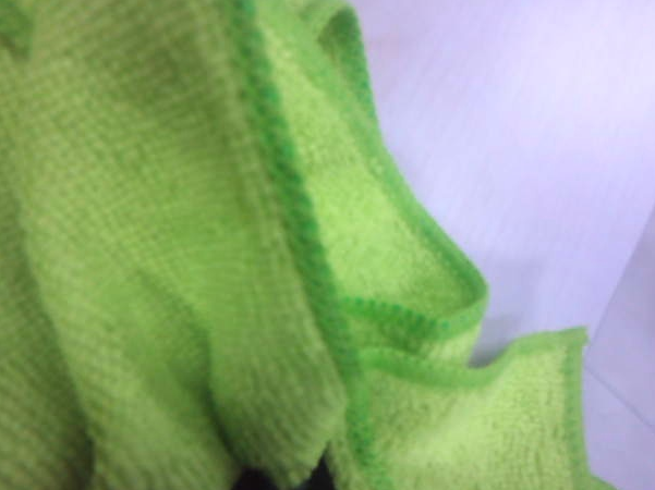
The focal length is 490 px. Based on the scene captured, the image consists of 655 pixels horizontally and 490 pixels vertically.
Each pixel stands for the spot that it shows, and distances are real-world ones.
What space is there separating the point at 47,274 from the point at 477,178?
0.10m

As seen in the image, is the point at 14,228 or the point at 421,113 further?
the point at 421,113

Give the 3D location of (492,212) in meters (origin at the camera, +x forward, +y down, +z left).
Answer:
(0.127, -0.008, -0.042)

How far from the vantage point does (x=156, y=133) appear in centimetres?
7.7

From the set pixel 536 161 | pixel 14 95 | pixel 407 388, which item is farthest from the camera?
pixel 536 161

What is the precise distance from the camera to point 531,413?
0.12 meters

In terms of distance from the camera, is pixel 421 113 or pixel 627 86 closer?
pixel 421 113

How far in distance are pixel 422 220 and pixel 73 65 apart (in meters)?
0.07

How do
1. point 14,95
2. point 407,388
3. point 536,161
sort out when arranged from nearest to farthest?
point 14,95 → point 407,388 → point 536,161

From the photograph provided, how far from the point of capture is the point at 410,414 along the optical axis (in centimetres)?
10.0

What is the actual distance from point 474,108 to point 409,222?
4.1 cm

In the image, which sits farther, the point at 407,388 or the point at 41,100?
the point at 407,388

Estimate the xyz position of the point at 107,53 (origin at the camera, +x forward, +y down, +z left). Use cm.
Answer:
(7.3, -2.8, 3.2)

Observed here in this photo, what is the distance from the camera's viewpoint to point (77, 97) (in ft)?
0.24

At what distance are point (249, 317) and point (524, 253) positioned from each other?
0.09 metres

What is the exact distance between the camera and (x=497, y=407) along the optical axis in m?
0.12

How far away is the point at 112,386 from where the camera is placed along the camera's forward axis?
0.244 ft

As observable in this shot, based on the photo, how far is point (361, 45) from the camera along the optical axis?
99 mm

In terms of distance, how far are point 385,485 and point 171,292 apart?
5.7cm

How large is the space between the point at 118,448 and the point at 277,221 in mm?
40

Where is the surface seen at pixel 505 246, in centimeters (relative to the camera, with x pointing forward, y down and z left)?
(12.9, 0.0, -4.6)

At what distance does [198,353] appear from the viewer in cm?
8.3

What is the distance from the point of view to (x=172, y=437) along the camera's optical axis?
0.246 ft
